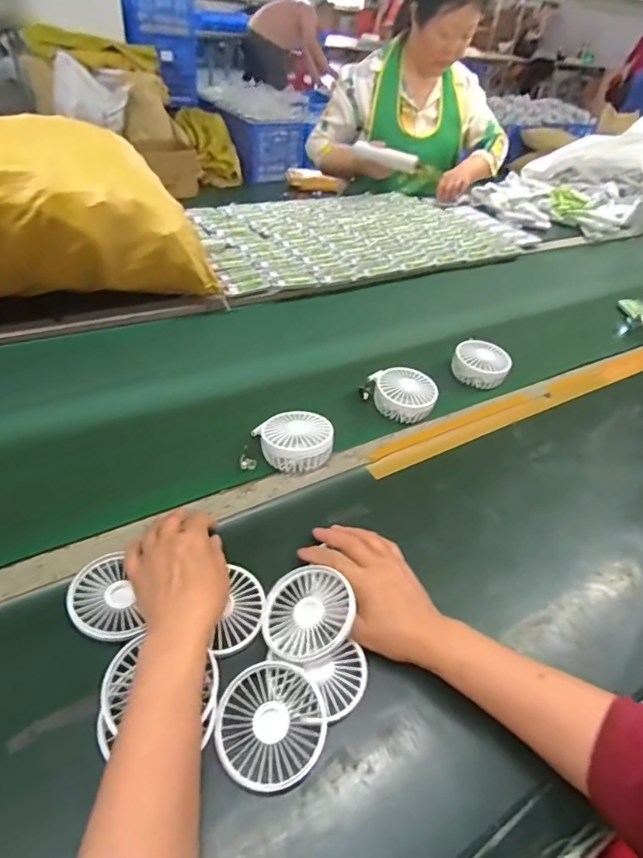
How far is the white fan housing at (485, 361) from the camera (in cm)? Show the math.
Opposite edges: (450, 365), (512, 365)
Physical size ~ 10.0 cm
Size in pixels = 512 - 450 = 62 px
Focal length ~ 500 px
Depth = focal length * physical size / size in pixels = 500 * 10.0 / 62 = 80.6 cm
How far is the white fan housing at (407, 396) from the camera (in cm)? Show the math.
Opposite edges: (367, 386), (437, 386)
Physical size ~ 10.2 cm
Size in pixels = 437 - 367 = 70 px
Depth = focal length * physical size / size in pixels = 500 * 10.2 / 70 = 72.9 cm
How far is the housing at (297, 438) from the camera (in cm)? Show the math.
Opposite edges: (251, 434), (334, 434)
Physical size ~ 10.3 cm
Size in pixels = 334 - 251 = 83 px
Depth = focal length * physical size / size in pixels = 500 * 10.3 / 83 = 62.0 cm
